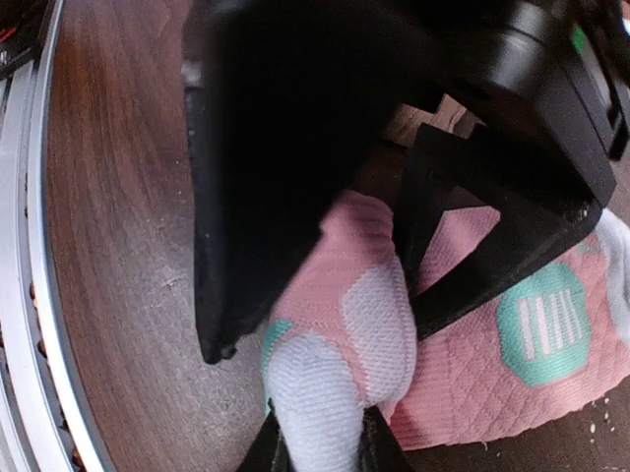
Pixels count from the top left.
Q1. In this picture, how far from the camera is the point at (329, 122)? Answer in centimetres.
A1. 2.9 cm.

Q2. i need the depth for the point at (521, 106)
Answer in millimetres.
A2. About 36 mm.

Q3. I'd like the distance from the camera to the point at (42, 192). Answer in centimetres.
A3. 13.2 cm.

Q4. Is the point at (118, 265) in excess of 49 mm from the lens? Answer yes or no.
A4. Yes.

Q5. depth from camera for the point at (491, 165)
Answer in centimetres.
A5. Close to 8.4 cm.

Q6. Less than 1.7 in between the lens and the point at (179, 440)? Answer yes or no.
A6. No.

